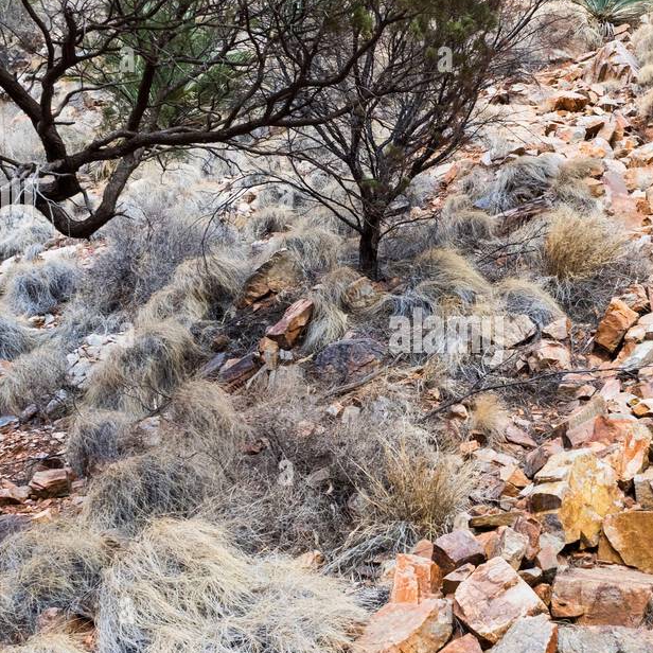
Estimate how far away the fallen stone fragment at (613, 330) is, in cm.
503.9
